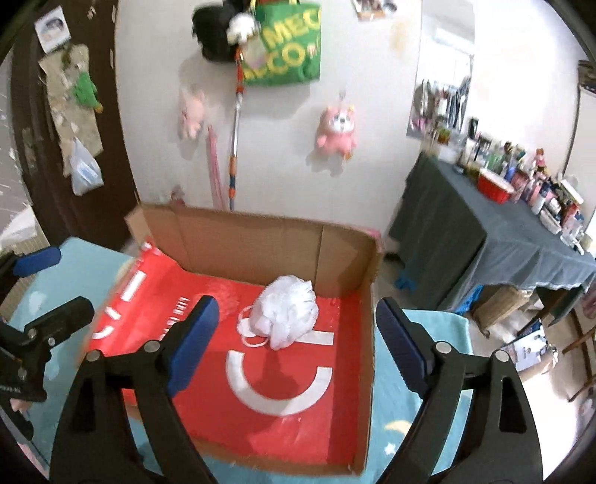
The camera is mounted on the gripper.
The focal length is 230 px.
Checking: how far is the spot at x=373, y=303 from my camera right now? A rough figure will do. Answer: roughly 26 cm
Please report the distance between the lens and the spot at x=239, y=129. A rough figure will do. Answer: roughly 107 cm
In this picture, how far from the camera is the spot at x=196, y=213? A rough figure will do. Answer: roughly 29 cm
